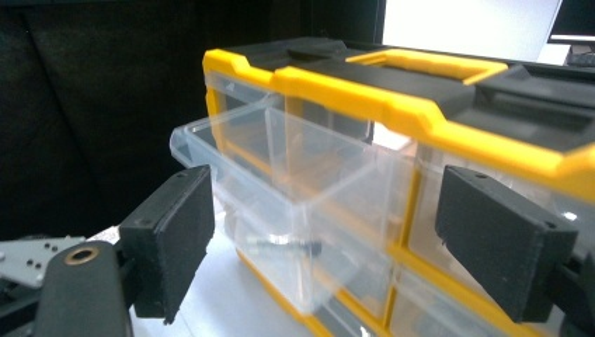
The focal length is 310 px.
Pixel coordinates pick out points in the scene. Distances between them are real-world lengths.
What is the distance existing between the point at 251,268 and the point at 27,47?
989mm

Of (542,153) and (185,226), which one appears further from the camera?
(542,153)

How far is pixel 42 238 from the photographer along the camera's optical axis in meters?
0.291

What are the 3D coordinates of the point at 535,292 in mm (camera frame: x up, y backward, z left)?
(-28, -67, -53)

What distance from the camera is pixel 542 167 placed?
12.1cm

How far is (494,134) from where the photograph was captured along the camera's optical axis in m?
0.145

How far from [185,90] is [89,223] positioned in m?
0.652

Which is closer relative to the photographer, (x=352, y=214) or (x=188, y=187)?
(x=188, y=187)

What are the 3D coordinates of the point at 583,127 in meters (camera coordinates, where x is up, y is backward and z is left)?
(0.020, -0.152, -0.143)

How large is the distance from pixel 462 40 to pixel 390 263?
1493 mm

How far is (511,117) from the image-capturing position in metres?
0.162

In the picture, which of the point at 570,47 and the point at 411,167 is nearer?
the point at 411,167

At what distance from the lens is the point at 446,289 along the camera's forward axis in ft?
0.606

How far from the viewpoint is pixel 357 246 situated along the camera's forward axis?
0.583 feet

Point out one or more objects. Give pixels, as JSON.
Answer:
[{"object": "small screw", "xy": [288, 246]}]

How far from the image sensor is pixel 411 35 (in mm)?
1472

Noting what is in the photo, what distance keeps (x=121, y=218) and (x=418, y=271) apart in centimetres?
136.1

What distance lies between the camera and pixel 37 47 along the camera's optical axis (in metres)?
0.908
